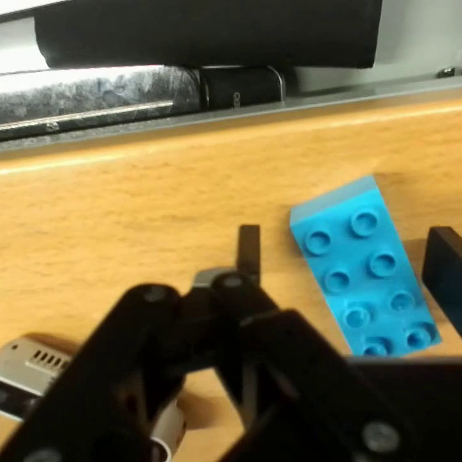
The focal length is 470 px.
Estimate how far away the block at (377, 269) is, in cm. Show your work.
Real size ≈ 3.2 cm
Opposite edges: (323, 293), (407, 257)
Size in pixels = √((407 − 323)² + (293 − 257)²) = 91 px
Distance = focal length × real size ÷ size in pixels = 470 × 3.2 ÷ 91 = 16.5 cm
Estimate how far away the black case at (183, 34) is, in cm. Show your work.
Real size ≈ 20.2 cm
Opposite edges: (36, 34), (377, 34)
Size in pixels = 377 − 36 = 341 px
Distance = focal length × real size ÷ size in pixels = 470 × 20.2 ÷ 341 = 27.8 cm
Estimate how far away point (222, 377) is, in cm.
12.2
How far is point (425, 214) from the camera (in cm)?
17.6
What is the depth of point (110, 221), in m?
0.186
